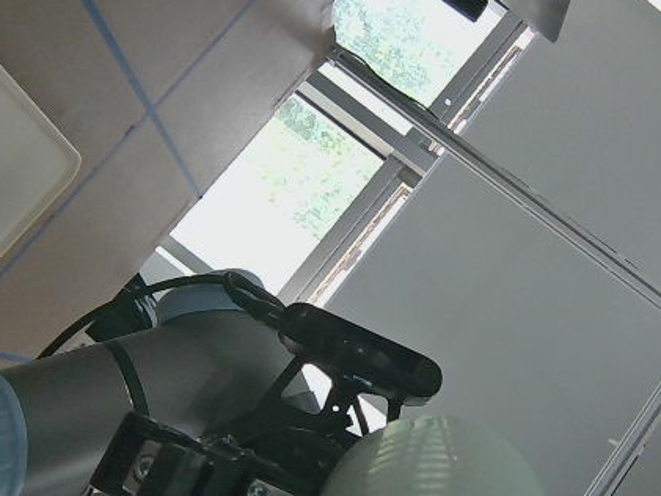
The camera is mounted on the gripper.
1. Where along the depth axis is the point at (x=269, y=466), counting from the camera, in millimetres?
278 millimetres
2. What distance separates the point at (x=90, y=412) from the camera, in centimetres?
38.9 centimetres
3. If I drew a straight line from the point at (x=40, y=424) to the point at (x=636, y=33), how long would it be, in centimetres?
258.0 centimetres
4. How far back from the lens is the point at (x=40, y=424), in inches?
14.8 inches
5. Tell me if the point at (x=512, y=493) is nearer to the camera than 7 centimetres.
no
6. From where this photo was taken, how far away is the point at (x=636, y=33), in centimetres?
249.9 centimetres
